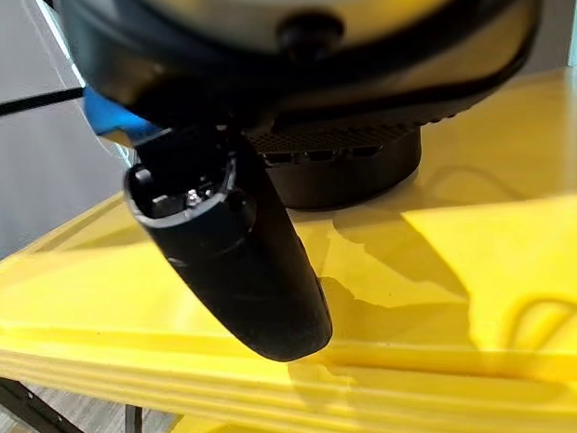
the point at (90,316) vs the point at (205,269) depth delta (metres):
0.11
more distant: the point at (31,269) or the point at (450,347):
point at (31,269)
the point at (373,335) camera range (metres):
0.10
Euclidean distance the point at (31,269) to the point at (535,401) (metres):
0.37
measured depth of the point at (535,401) (metres):
0.07
the point at (205,269) ↔ the point at (450,347) distance (metres):
0.08
distance camera to the point at (402,420) (metres):
0.08
